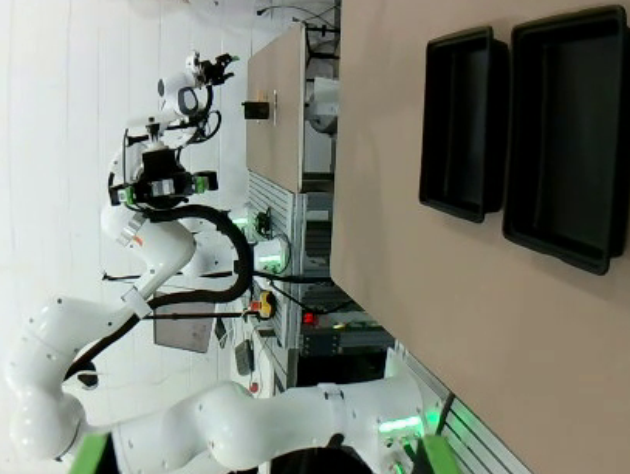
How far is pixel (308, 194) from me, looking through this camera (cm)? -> approx. 212.5 cm
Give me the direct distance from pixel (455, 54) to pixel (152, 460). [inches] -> approx. 29.0 in
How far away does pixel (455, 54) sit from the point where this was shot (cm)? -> approx. 59.7 cm
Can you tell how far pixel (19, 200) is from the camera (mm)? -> approx. 3154 mm
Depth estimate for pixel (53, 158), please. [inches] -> approx. 125.1 in
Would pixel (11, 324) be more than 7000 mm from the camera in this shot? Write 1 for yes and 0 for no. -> 0
